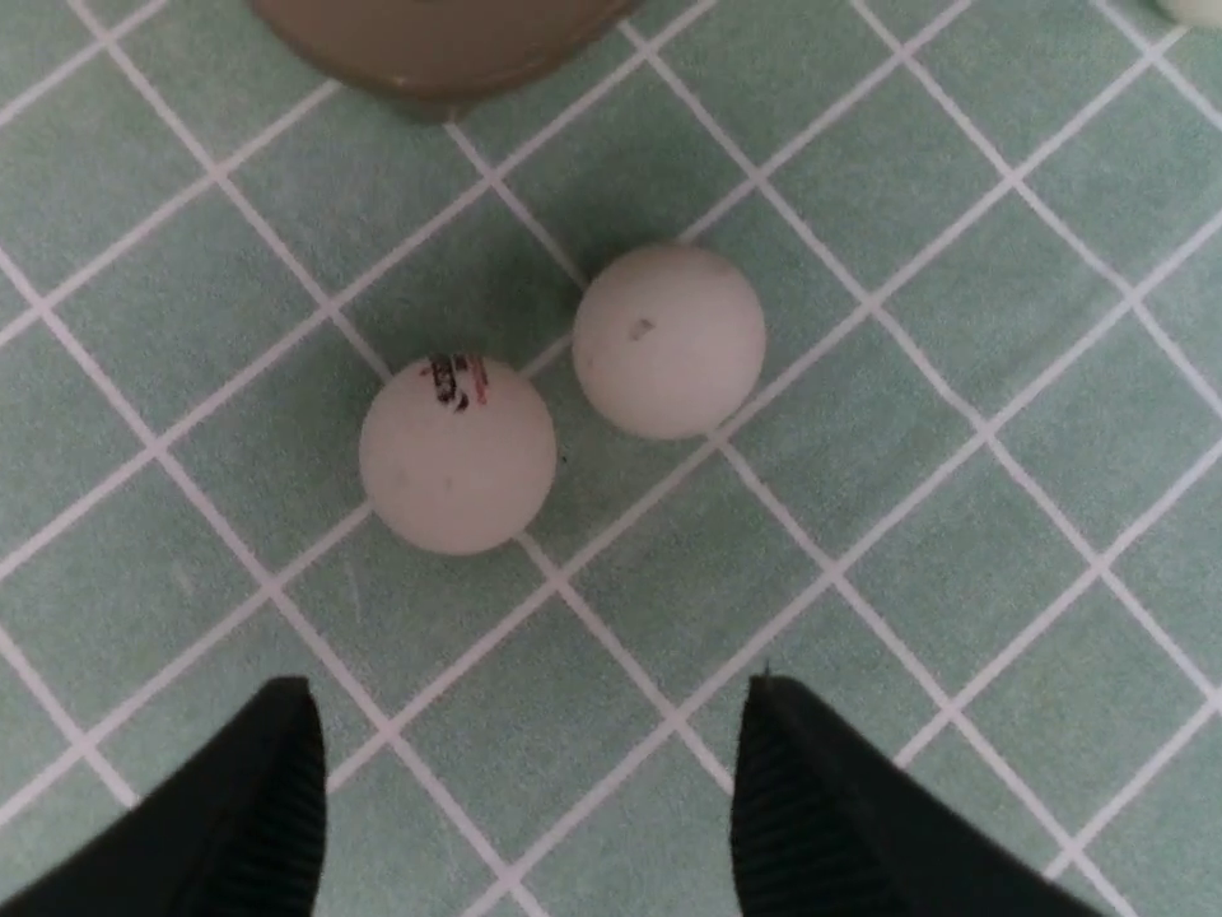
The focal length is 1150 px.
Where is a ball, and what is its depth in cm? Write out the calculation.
Position in the image: (456, 447)
Opposite edges: (458, 355), (458, 554)
Apparent size = 554 - 355 = 199 px
Physical size ≈ 3.8 cm
Depth = focal length · physical size / apparent size = 1150 · 3.8 / 199 = 22.0 cm
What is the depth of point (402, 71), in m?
0.169
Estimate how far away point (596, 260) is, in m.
0.260
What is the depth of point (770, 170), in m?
0.266
